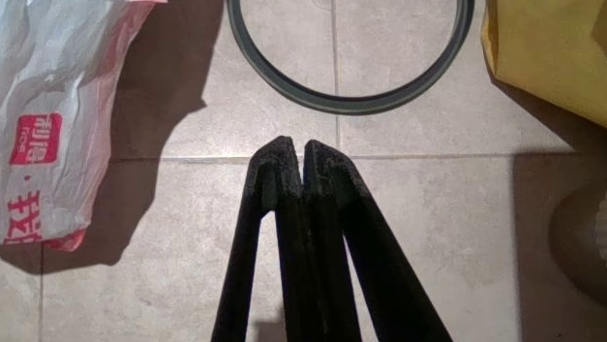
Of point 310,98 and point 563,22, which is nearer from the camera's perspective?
point 563,22

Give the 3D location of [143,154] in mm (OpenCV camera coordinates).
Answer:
(-167, -17, 636)

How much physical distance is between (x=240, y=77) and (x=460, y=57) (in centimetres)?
23.1

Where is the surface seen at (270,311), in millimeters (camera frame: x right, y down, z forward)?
(-35, 140, 622)

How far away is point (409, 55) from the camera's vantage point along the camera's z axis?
66.5cm

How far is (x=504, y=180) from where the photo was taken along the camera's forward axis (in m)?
0.658

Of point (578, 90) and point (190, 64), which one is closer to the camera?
point (578, 90)

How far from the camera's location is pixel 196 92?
0.648 meters

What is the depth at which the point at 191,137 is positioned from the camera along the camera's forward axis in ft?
2.106

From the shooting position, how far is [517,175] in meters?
0.659

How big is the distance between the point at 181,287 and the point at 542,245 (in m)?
0.369

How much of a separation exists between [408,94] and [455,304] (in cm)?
21.8

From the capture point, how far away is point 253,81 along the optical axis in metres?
0.653

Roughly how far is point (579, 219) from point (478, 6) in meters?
0.241

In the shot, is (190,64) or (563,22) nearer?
(563,22)

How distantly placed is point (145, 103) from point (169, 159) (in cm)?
6.5

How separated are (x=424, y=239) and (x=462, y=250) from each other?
0.040 metres

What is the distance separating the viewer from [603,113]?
22.40 inches

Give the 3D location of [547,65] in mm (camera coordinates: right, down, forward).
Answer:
(218, -96, 585)

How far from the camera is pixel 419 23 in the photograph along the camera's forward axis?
0.669m

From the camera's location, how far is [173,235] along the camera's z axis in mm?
627
